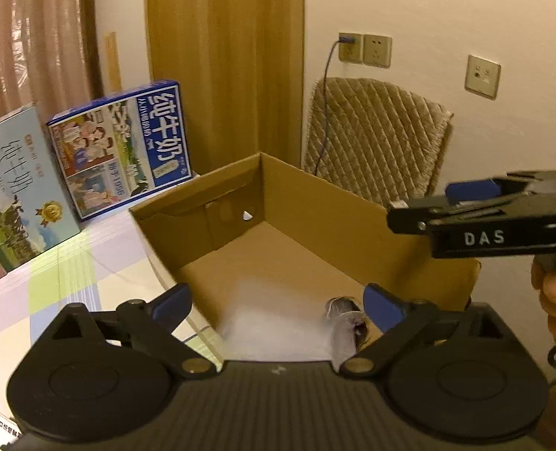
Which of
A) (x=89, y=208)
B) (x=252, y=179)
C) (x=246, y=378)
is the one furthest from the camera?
(x=89, y=208)

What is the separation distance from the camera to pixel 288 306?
1.159ft

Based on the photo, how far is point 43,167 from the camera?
0.352m

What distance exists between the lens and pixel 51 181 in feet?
1.235

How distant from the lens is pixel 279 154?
0.937 m

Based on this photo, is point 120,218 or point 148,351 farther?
point 120,218

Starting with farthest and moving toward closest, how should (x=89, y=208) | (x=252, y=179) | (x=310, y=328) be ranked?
1. (x=89, y=208)
2. (x=252, y=179)
3. (x=310, y=328)

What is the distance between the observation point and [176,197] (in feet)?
1.119

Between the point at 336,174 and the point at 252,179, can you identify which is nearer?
the point at 252,179

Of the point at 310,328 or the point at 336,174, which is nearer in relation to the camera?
the point at 310,328

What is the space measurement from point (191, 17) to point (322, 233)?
0.581 meters

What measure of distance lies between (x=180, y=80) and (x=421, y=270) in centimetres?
63.2

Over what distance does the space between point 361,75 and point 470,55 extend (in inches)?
12.99

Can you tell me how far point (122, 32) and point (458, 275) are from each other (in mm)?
950

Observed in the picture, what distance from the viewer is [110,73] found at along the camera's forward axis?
748 millimetres

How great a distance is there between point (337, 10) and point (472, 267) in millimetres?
785

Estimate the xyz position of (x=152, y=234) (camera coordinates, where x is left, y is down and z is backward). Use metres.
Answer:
(0.164, 0.013, -0.340)

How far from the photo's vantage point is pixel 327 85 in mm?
731

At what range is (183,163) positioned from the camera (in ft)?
1.918

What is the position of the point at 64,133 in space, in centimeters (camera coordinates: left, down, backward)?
(39.8, -16.8, -38.4)

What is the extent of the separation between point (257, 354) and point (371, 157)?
605 mm

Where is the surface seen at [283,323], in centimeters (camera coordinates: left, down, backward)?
(-0.7, 12.2, -33.1)

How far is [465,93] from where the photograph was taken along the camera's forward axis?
499 millimetres
